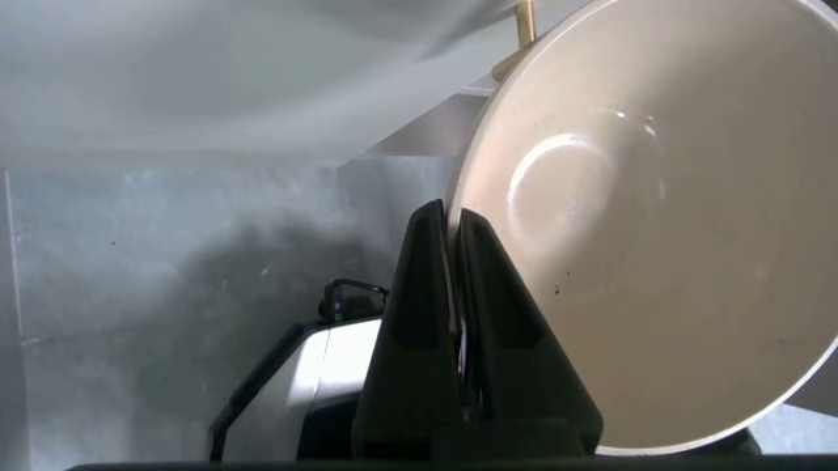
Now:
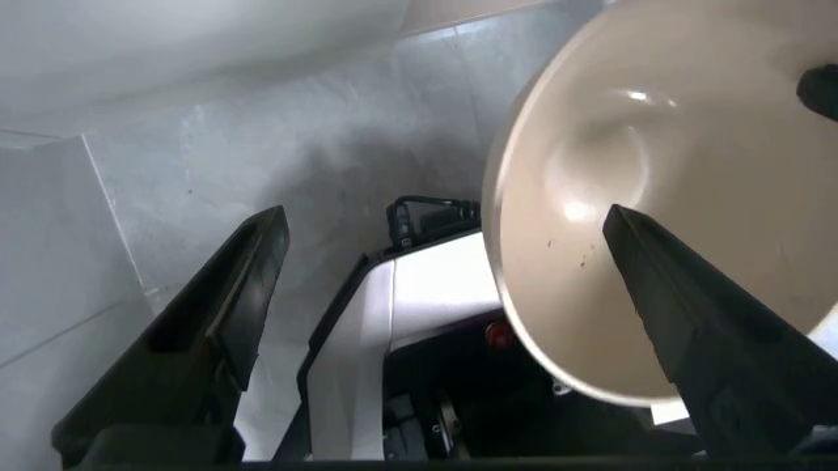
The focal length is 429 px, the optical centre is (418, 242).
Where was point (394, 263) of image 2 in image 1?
[328, 333]
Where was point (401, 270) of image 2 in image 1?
[332, 339]
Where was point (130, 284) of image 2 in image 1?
[8, 330]
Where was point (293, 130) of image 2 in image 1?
[234, 206]
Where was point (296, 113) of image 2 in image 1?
[240, 192]
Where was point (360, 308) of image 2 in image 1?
[293, 369]
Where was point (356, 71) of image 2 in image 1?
[300, 170]
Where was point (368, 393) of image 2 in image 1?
[284, 452]
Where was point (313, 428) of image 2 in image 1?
out of view
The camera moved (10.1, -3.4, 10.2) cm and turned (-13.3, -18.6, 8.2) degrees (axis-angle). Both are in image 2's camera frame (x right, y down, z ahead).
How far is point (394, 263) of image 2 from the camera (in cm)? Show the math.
Same point in image 1: (328, 333)
Lens distortion: small
With the camera's turn undone = (328, 333) rotated by (13.3, 18.6, -8.2) degrees = (476, 233)
Shift in x = 476 − 394 = 82 px
Pixels from centre = 476 − 418 = 58 px
Depth = (focal length × move right − pixels from centre × move ahead) / shift = (429 × 10.1 − 58 × 10.2) / 82 = (4332.9 − 591.6) / 82 = 3741.3 / 82 = 45.6 cm
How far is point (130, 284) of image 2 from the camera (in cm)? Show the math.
Same point in image 1: (8, 330)
Lens distortion: small
With the camera's turn undone = (8, 330) rotated by (13.3, 18.6, -8.2) degrees = (230, 258)
Shift in x = 230 − 130 = 100 px
Pixels from centre = 230 − 418 = -188 px
Depth = (focal length × move right − pixels from centre × move ahead) / shift = (429 × 10.1 − (-188) × 10.2) / 100 = (4332.9 − (-1917.6)) / 100 = 6250.5 / 100 = 62.5 cm
